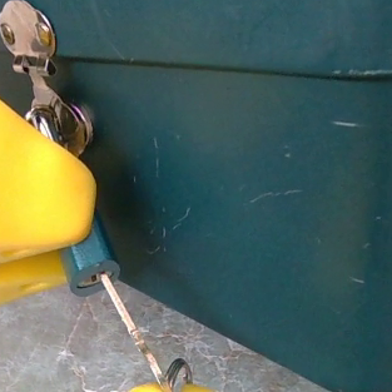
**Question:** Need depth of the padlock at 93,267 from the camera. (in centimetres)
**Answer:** Around 9.5 centimetres

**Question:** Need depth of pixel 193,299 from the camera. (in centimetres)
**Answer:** Around 10.8 centimetres

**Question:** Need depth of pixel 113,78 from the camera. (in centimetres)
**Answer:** Around 9.6 centimetres

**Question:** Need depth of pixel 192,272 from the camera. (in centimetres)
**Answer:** Around 10.4 centimetres

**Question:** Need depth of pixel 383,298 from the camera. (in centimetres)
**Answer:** Around 7.8 centimetres

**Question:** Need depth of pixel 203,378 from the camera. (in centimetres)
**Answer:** Around 17.0 centimetres

